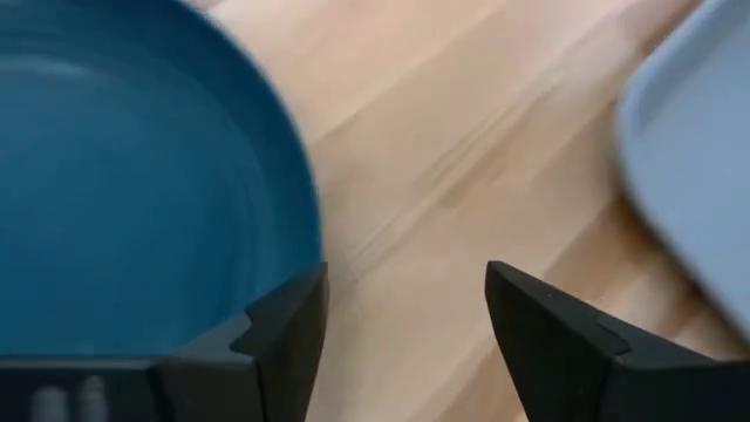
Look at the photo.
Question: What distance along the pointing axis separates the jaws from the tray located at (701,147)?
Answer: Around 7 inches

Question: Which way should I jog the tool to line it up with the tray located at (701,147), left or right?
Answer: Right

